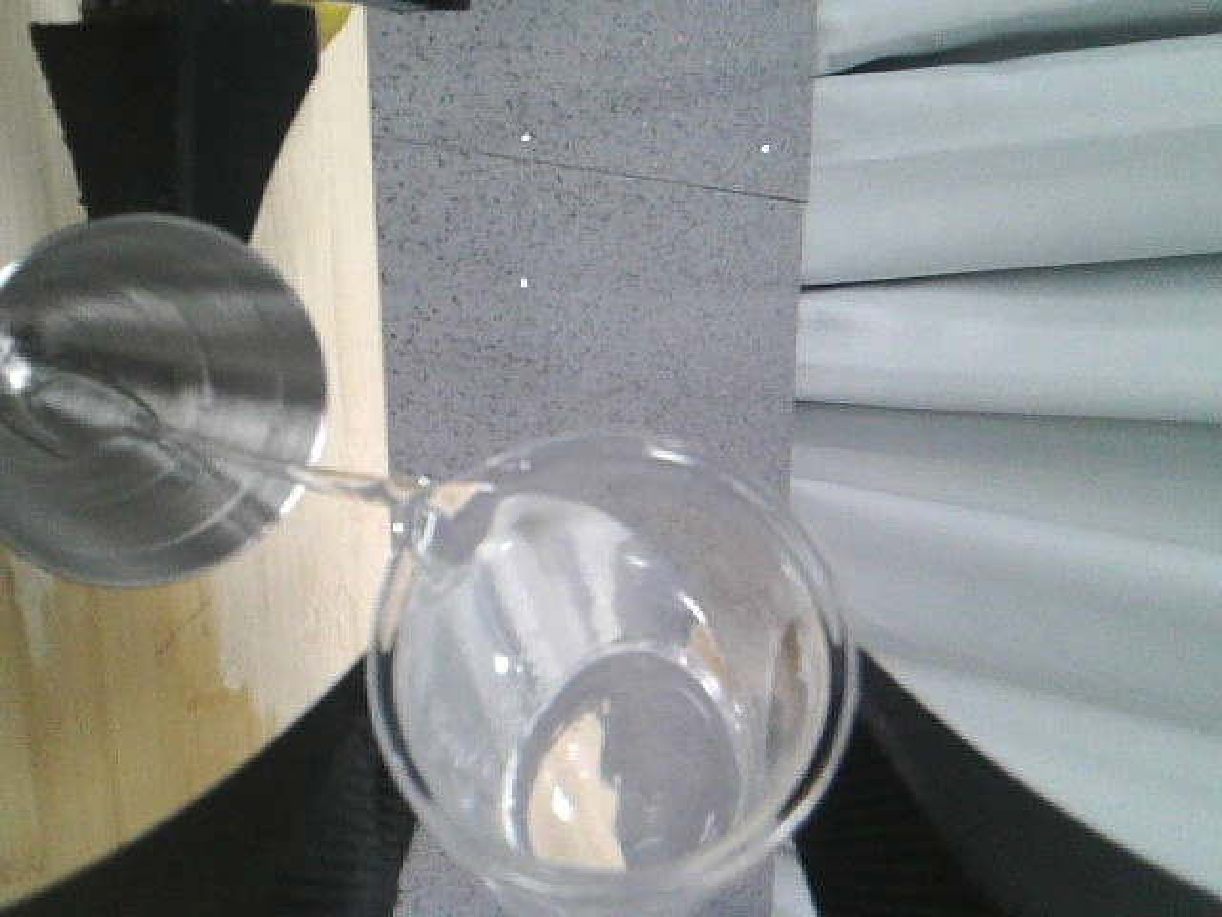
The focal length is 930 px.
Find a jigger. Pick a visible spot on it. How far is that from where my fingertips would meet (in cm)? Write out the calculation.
Where the fingertips would meet: pixel (623, 692), depth ≈ 11.7 cm
Jigger: pixel (153, 390), depth ≈ 13.7 cm
Forward = object depth − fingertip depth = 13.7 − 11.7 = 2.0 cm
Right of the fingertips ≈ -6.8 cm
Down from the fingertips ≈ -3.9 cm
Straight-line distance = √(forward² + right² + down²) = √(2.0² + (-6.8)² + (-3.9)²) = 8.1 cm
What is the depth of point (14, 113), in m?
0.227
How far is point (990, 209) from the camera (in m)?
0.488
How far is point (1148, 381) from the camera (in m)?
0.451
